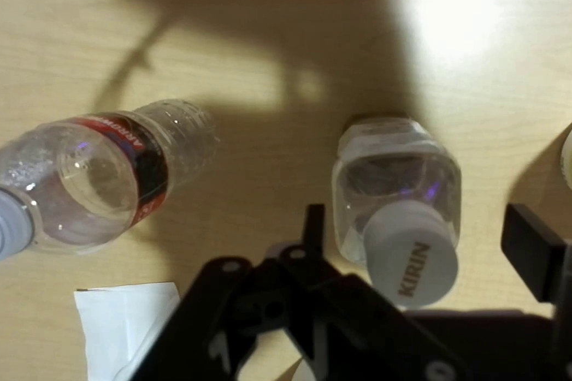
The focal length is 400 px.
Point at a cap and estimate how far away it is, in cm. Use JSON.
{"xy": [12, 224], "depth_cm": 14.9}
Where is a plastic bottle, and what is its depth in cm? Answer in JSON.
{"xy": [87, 172], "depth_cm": 18.0}
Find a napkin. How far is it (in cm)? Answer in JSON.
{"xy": [126, 310], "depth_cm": 38.2}
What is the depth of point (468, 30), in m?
0.310
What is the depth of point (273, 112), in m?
0.331
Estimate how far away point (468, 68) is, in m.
0.318
